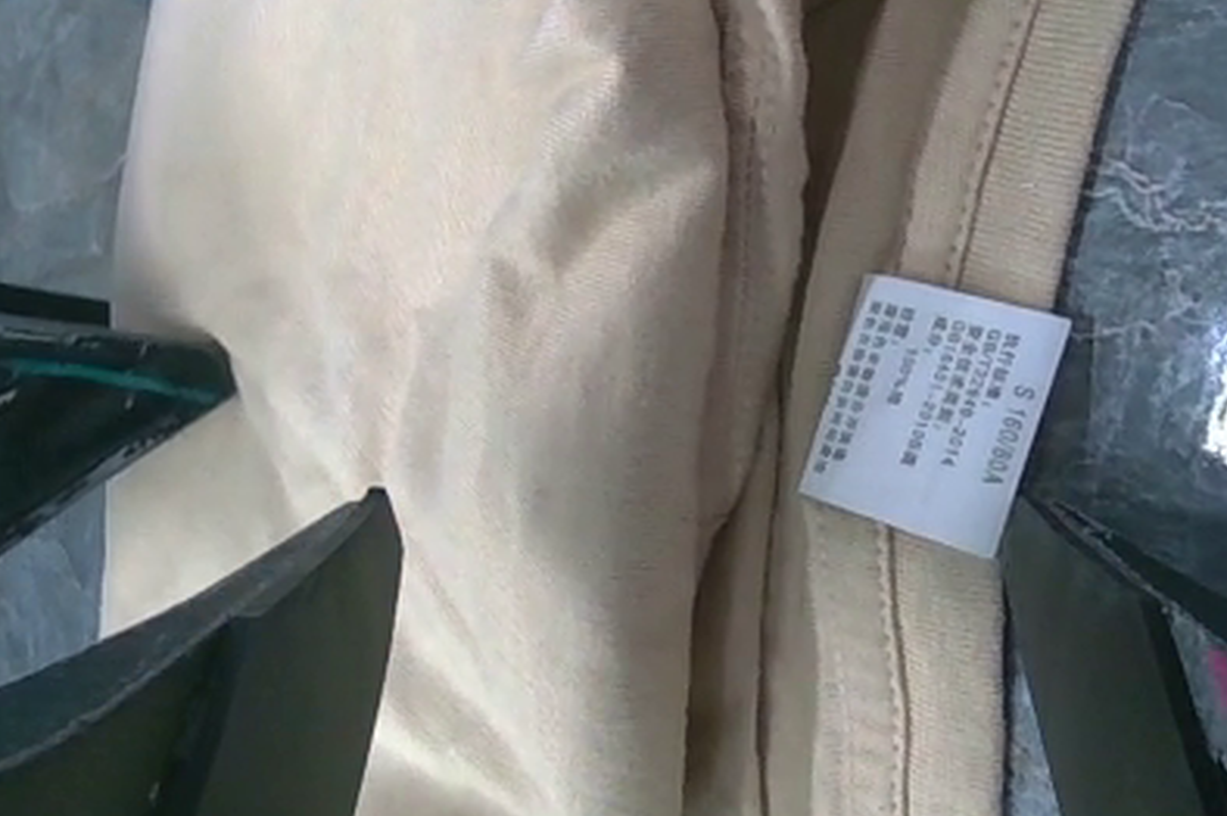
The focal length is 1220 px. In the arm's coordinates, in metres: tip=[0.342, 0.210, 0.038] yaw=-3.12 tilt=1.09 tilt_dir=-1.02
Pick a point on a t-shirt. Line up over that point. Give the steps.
T-shirt: pixel (481, 232)
Going straight down, the gripper lands at: (847, 511)
Offset right in the image: about -0.041 m
Offset up in the image: about 0.040 m
Image right, in the arm's axes = (cos(yaw), sin(yaw)) = (cos(-3.12), sin(-3.12)) = (-1.000, -0.022)
Image up, in the arm's axes = (-sin(yaw), cos(yaw)) = (0.022, -1.000)
Move = offset right * image right + offset up * image up = -0.041 * (-1.000, -0.022) + 0.040 * (0.022, -1.000) = (0.042, -0.039) m
Target = tip + move = (0.342, 0.210) + (0.042, -0.039) = (0.384, 0.171) m
Length of the move = sqrt(0.042^2 + (-0.039)^2) = 0.057 m
Lined up before moving (within 0.02 m)? 0.057 >= 0.02, so no
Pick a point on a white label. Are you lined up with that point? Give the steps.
White label: pixel (935, 412)
Going straight down, the gripper lands at: (847, 511)
Offset right in the image: about 0.019 m
Offset up in the image: about 0.015 m
Image right, in the arm's axes = (cos(yaw), sin(yaw)) = (cos(-3.12), sin(-3.12)) = (-1.000, -0.022)
Image up, in the arm's axes = (-sin(yaw), cos(yaw)) = (0.022, -1.000)
Move = offset right * image right + offset up * image up = 0.019 * (-1.000, -0.022) + 0.015 * (0.022, -1.000) = (-0.019, -0.015) m
Target = tip + move = (0.342, 0.210) + (-0.019, -0.015) = (0.323, 0.195) m
Length of the move = sqrt((-0.019)^2 + (-0.015)^2) = 0.024 m
Lined up (within 0.02 m)? 0.024 >= 0.02, so no
